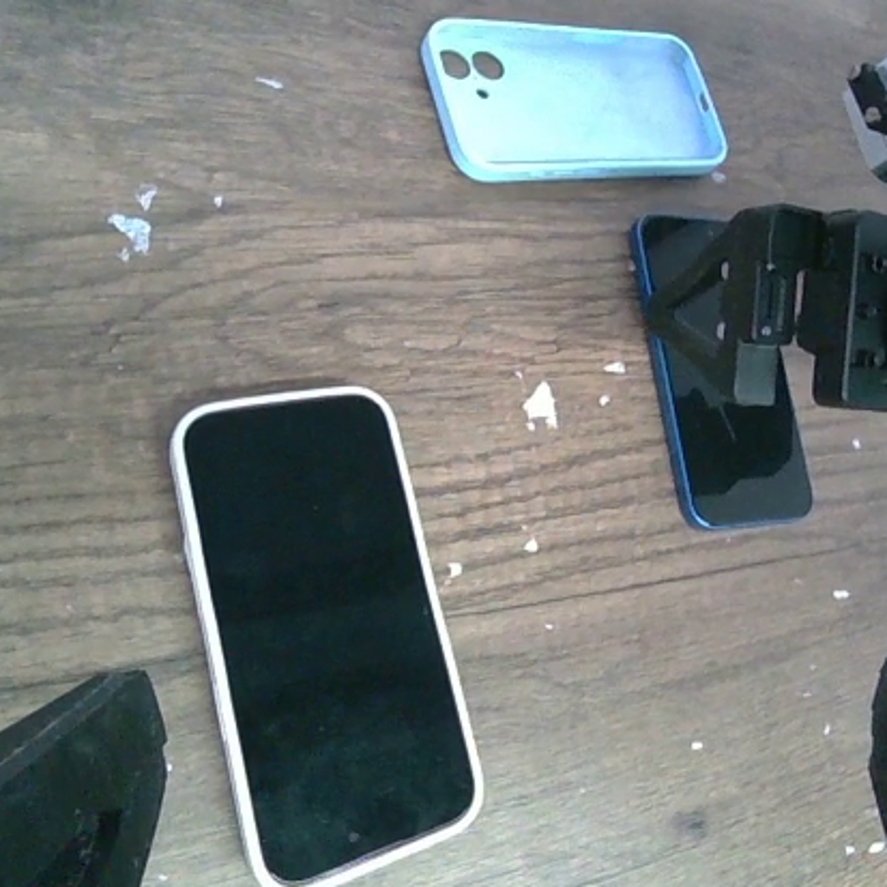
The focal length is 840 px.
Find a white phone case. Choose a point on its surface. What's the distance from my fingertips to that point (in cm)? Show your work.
Where the fingertips would meet: at (516, 717), depth ≈ 9.5 cm
White phone case: at (424, 842), depth ≈ 26.0 cm
Ahead = object depth - fingertip depth = 26.0 - 9.5 = 16.5 cm
Right of the fingertips ≈ -2.8 cm
Down from the fingertips ≈ 10.0 cm
Total distance = √(ahead² + right² + down²) = √(16.5² + (-2.8)² + 10.0²) = 19.5 cm
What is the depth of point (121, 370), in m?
0.275
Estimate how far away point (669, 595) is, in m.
0.342
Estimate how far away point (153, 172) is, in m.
0.300
